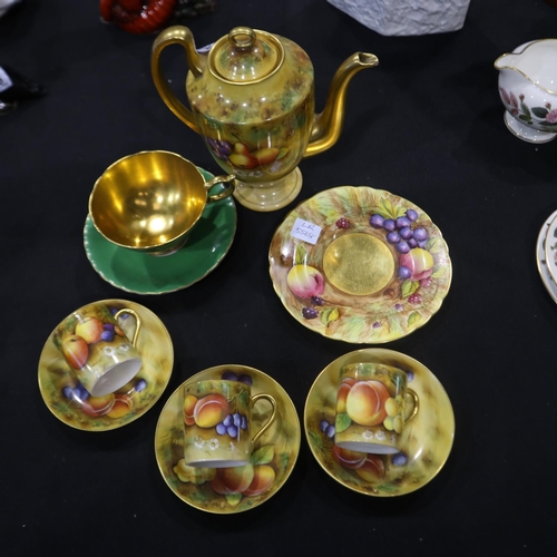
Range to the gold coffee pot at (x=256, y=108)?
0.654 m
Range to the green saucer at (x=168, y=265)?
0.751 m
Range to the spot at pixel (x=428, y=352)?
0.738 m
Range to the large fruit painted plate at (x=360, y=264)?
0.745 m
Range to the coffee pot lid at (x=246, y=56)?
0.648 m
